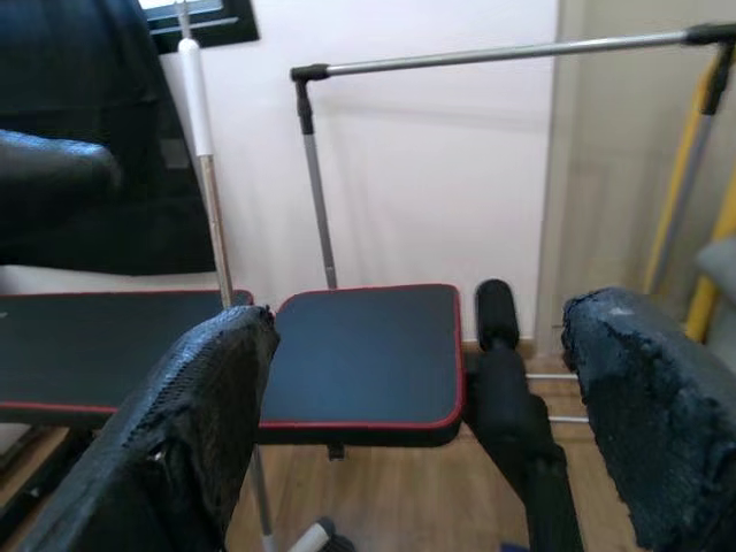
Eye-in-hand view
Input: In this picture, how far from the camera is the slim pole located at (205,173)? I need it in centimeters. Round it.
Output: about 58cm
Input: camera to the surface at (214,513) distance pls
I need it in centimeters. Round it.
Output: about 7cm
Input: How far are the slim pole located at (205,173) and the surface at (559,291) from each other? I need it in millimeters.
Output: about 875mm
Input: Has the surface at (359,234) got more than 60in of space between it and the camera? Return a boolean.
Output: false
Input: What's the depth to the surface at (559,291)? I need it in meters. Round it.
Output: about 1.12m
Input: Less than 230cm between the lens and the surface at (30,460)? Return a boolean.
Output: true
